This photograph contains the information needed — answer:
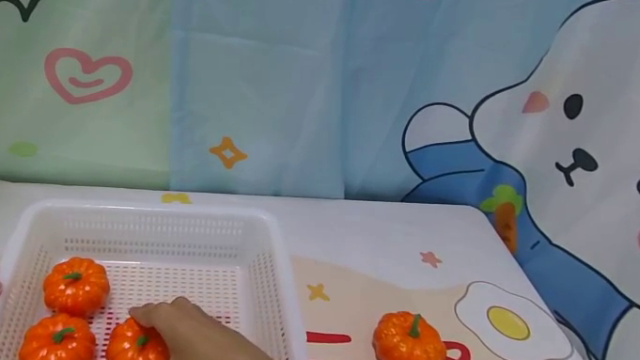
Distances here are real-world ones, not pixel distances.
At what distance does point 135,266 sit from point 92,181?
202 millimetres

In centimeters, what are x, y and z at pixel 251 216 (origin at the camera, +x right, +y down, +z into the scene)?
(-9.6, 5.8, 66.4)

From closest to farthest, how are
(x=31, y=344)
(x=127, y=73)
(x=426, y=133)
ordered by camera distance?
1. (x=31, y=344)
2. (x=127, y=73)
3. (x=426, y=133)

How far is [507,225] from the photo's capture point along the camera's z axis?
3.019 ft

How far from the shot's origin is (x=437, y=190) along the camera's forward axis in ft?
3.085

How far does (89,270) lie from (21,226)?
0.108 meters

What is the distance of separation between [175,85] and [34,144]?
273 millimetres

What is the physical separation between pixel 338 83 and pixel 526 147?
361mm

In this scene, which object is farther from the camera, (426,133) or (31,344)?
(426,133)

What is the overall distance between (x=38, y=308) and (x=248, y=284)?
0.276 meters

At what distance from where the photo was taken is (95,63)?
1.897 ft

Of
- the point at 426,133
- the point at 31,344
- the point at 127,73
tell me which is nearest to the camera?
the point at 31,344

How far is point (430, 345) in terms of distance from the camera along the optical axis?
0.648m

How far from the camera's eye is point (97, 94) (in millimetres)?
621

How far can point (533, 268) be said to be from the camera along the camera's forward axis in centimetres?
85.4

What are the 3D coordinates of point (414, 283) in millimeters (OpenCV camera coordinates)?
(130, 166, 781)

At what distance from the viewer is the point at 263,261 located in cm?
64.9

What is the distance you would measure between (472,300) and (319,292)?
22.6cm

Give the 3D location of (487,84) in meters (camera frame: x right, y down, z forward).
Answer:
(0.236, -0.159, 0.751)

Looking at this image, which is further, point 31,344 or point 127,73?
point 127,73

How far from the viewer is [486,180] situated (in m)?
0.903

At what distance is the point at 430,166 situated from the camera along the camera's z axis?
889 mm
